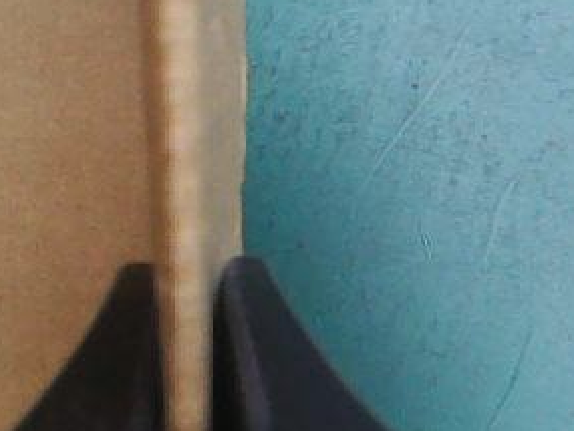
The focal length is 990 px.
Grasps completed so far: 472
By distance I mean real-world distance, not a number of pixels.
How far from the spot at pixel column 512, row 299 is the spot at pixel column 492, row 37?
3.8 inches

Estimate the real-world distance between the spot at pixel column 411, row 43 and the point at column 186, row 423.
11.8 inches

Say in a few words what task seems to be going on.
Gripping the edge of a cardboard-like object

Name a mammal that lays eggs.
The platypus is a mammal that lays eggs.

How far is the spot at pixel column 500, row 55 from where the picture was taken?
14.9 inches

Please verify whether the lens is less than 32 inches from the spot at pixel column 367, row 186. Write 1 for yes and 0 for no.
1

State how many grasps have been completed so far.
472 grasps have been completed so far.

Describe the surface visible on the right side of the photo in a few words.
A scratched, blue-green surface

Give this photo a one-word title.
Grip

